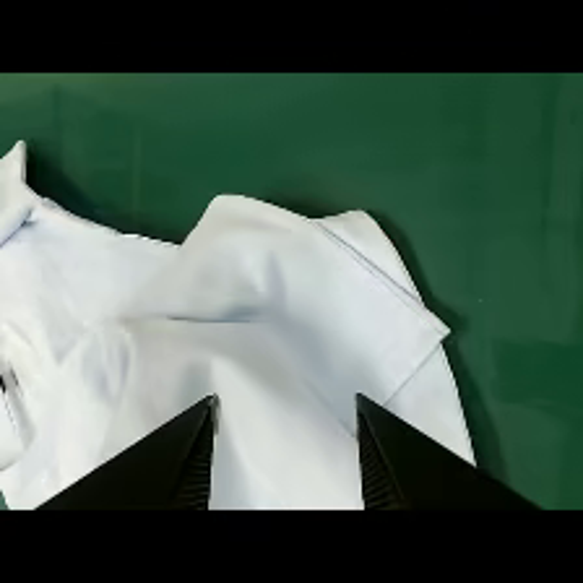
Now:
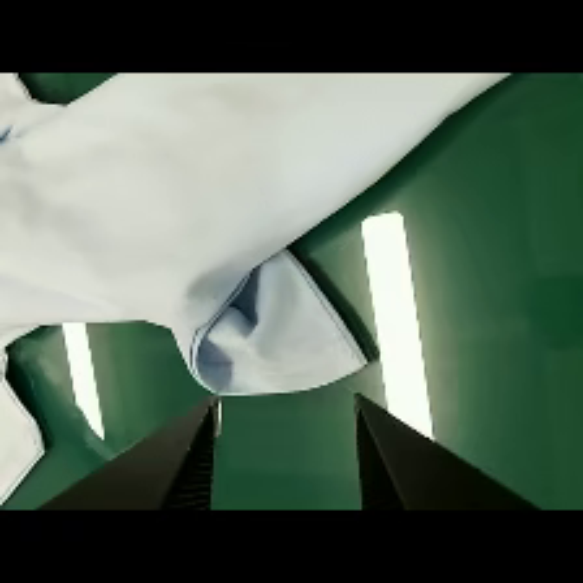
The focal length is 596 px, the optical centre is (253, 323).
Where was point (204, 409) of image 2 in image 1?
on the gripper
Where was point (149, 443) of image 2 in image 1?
on the gripper
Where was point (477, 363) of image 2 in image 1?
out of view
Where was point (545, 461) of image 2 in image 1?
out of view
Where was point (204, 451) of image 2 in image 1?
on the gripper
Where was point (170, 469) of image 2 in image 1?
on the gripper
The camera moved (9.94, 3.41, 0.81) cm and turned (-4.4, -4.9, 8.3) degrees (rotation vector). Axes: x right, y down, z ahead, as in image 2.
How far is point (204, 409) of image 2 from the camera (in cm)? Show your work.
Match in image 1: it moves with the camera, so can't triangulate
Estimated depth: about 15.5 cm
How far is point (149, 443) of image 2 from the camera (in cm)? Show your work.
Match in image 1: it moves with the camera, so can't triangulate
Estimated depth: about 13.2 cm
